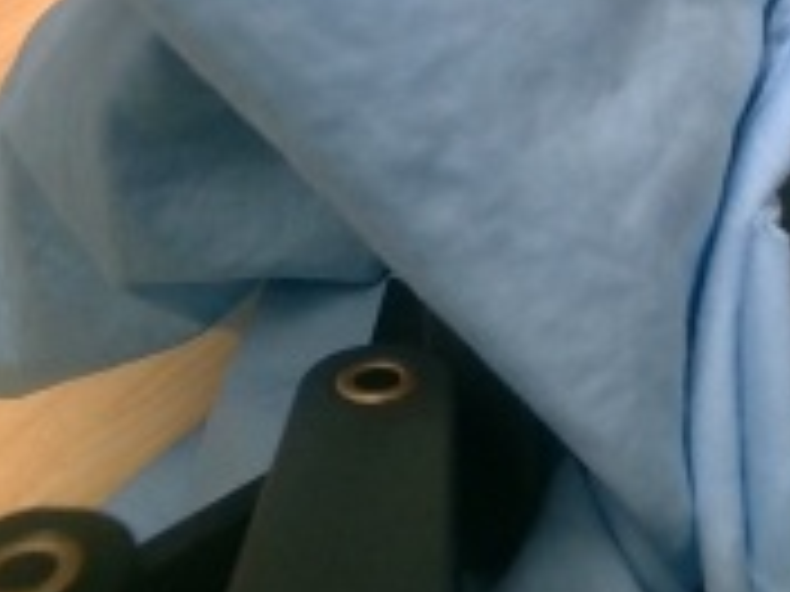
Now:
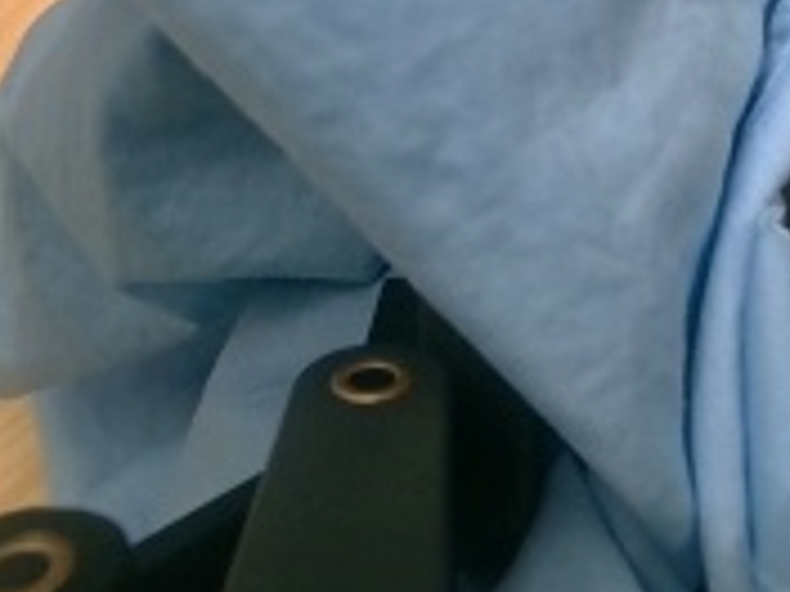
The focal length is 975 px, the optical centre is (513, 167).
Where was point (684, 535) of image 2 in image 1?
moved
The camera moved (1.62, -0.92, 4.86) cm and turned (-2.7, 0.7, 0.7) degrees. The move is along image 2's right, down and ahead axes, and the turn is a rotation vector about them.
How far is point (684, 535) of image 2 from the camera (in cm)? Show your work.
Same point in image 1: it moved, so can't triangulate
Depth ~ 7.7 cm
